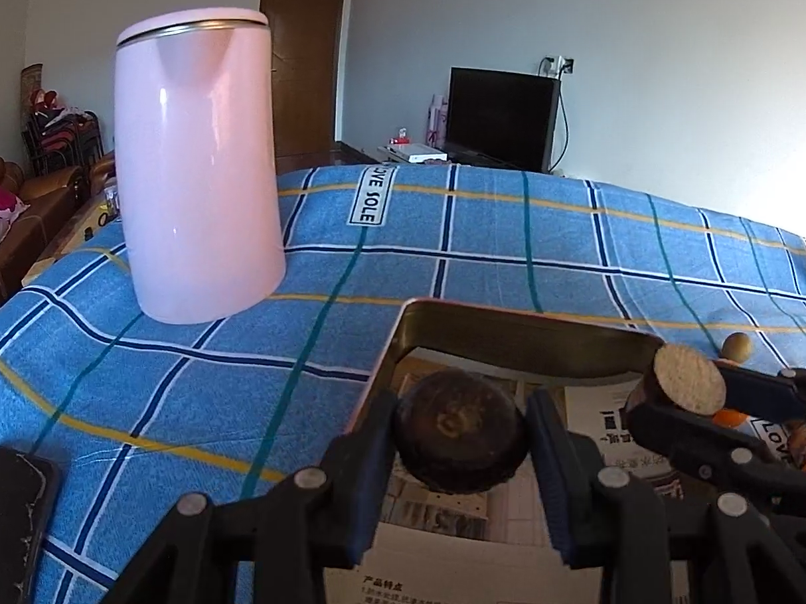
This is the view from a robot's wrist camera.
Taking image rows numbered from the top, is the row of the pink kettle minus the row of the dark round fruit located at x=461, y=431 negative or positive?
Negative.
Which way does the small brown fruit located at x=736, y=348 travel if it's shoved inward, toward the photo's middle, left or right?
Left.
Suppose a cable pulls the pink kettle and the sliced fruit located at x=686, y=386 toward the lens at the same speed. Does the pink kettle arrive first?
No.
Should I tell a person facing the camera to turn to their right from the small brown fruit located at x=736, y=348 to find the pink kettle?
Yes.
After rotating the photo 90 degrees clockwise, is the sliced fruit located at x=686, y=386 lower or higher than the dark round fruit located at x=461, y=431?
Lower.
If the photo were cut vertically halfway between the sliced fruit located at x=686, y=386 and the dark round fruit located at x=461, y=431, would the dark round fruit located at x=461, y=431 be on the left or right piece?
Left.
